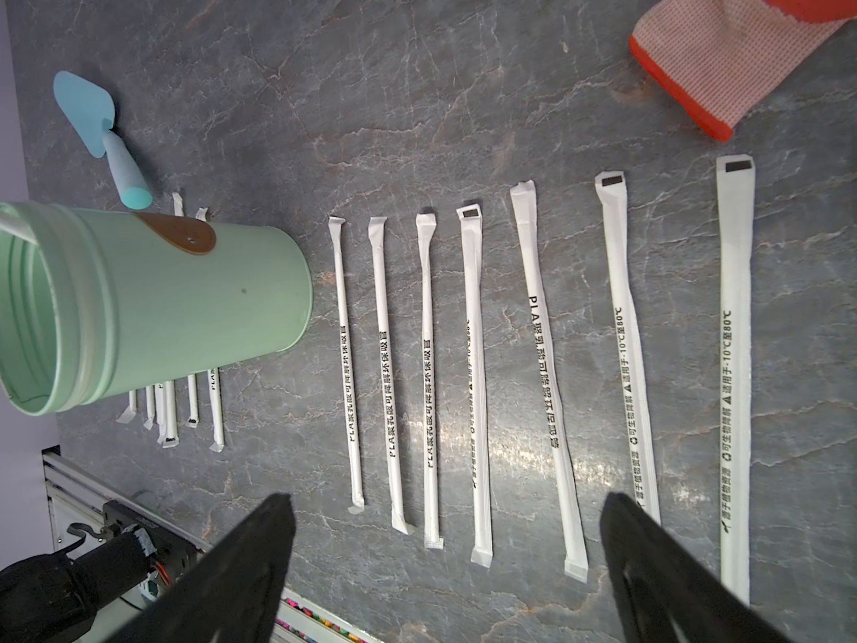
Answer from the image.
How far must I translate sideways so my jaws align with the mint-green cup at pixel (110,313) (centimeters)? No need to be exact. 17cm to the left.
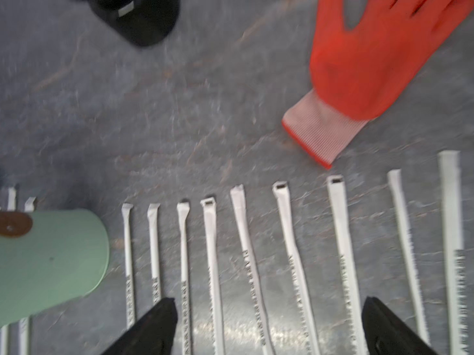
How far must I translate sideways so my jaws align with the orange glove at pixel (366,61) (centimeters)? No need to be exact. 9cm to the right.
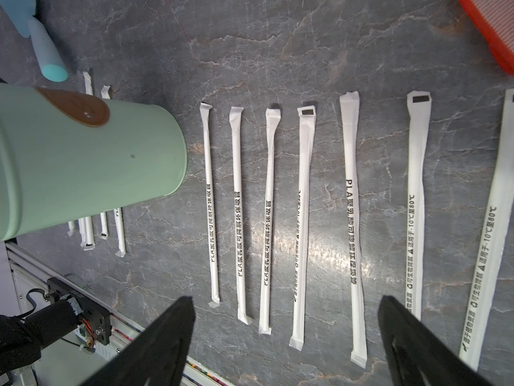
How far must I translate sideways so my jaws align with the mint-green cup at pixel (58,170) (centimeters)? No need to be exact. 16cm to the left.
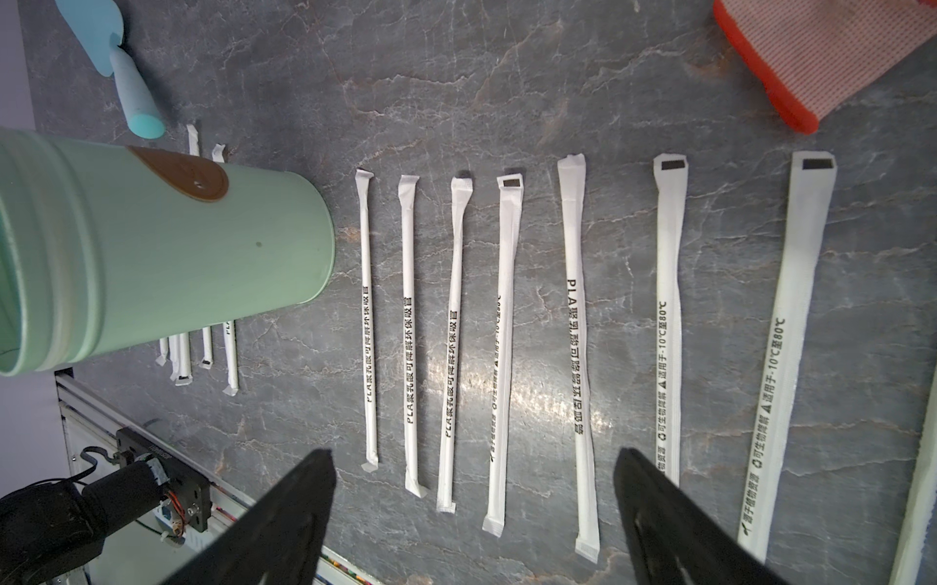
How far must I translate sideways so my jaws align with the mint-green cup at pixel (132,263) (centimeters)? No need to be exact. 16cm to the left.
